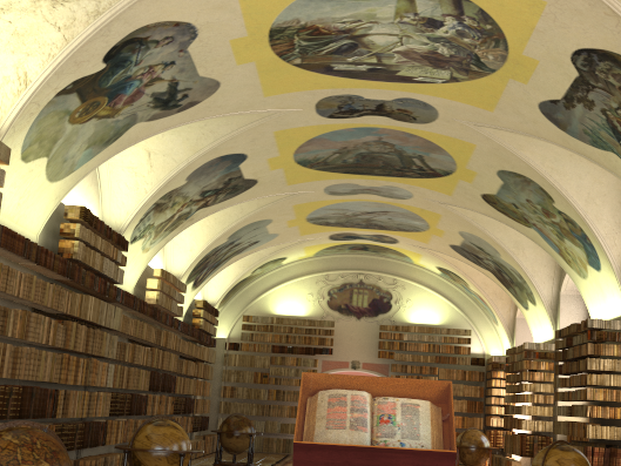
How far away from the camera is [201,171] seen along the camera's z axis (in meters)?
22.6

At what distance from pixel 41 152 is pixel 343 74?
544cm

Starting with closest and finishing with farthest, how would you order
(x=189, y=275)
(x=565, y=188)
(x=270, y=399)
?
(x=565, y=188) < (x=189, y=275) < (x=270, y=399)

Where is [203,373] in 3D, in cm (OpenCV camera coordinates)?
(-347, 459, 3468)

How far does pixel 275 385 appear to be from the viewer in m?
39.0

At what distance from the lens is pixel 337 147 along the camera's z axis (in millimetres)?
23490

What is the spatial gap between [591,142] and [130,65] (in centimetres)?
792

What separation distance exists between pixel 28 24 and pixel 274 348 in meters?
25.8

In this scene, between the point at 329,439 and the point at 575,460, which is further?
the point at 575,460

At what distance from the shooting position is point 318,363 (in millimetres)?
39108

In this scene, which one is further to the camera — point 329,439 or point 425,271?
point 425,271

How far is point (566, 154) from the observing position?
2029cm

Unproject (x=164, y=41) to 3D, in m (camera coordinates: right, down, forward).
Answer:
(-2.12, -2.79, 15.21)

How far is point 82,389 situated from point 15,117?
8.76 metres

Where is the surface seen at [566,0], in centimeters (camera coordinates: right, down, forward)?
(337, -307, 1342)

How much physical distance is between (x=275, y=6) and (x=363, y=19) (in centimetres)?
147

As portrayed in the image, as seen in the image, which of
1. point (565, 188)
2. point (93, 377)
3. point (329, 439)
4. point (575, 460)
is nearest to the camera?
point (329, 439)

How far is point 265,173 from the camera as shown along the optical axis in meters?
24.9

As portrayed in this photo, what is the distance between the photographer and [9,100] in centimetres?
1430

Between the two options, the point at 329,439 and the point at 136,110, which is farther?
the point at 136,110

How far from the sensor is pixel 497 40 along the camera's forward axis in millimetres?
15569

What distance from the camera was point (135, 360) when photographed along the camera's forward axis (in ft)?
77.5

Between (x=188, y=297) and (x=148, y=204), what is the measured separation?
10.6m
